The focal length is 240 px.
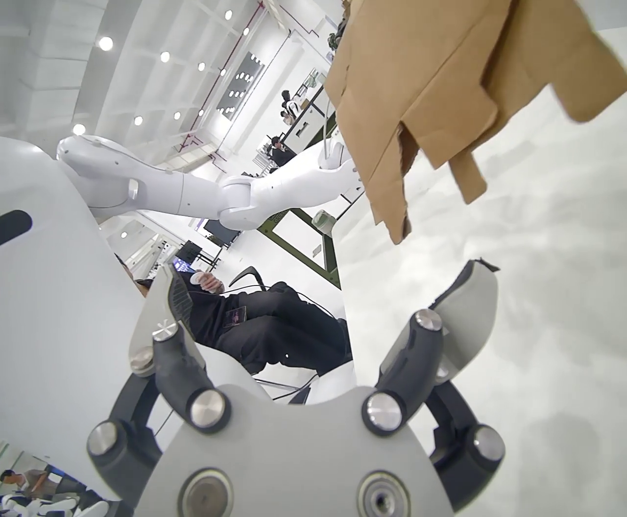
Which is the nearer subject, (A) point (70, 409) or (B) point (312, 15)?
(A) point (70, 409)

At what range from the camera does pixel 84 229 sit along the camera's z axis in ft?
0.932

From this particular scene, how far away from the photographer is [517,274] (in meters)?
0.228

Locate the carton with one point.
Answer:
[440, 74]

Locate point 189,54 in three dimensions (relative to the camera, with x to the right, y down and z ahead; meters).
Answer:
(-2.325, -4.281, 4.817)

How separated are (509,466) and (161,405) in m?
0.351

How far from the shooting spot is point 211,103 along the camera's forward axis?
5.936 m

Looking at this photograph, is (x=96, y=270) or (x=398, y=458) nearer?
(x=398, y=458)

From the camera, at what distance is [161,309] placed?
94 mm

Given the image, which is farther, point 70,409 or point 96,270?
point 96,270

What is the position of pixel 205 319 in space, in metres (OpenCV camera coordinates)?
(-0.430, 0.311, 1.093)

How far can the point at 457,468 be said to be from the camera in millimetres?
56

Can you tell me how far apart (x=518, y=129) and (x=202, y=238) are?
5372 millimetres

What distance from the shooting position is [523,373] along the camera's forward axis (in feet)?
0.598

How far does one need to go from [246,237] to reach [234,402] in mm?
4982

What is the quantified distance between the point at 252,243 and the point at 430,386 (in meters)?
4.655

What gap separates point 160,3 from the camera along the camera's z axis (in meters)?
3.503

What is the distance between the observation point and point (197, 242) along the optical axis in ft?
16.732
